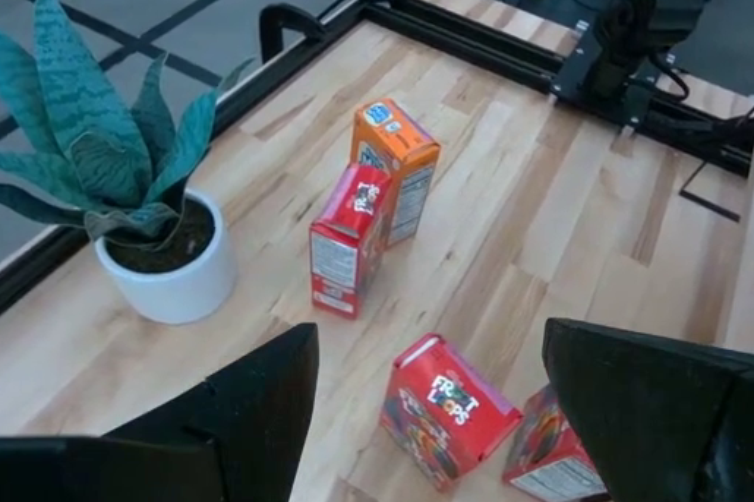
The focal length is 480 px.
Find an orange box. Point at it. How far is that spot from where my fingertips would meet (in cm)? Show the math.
Where the fingertips would meet: pixel (430, 343), depth ≈ 11.0 cm
Orange box: pixel (393, 147), depth ≈ 39.5 cm
Ahead = object depth - fingertip depth = 39.5 - 11.0 = 28.5 cm
Right of the fingertips ≈ -0.5 cm
Down from the fingertips ≈ -11.4 cm
Straight-line distance = √(ahead² + right² + down²) = √(28.5² + (-0.5)² + (-11.4)²) = 30.7 cm
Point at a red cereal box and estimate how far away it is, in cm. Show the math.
Position in the image: (448, 417)
Edge pixels: (394, 366), (485, 457)
Apparent span = √((485 - 394)² + (457 - 366)²) = 129 px
Physical span ≈ 7.3 cm
Distance from the camera = focal length · physical span / apparent span = 480 · 7.3 / 129 = 27.2 cm
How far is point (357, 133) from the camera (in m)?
0.427
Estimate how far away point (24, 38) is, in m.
1.906
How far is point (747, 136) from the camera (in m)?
0.595
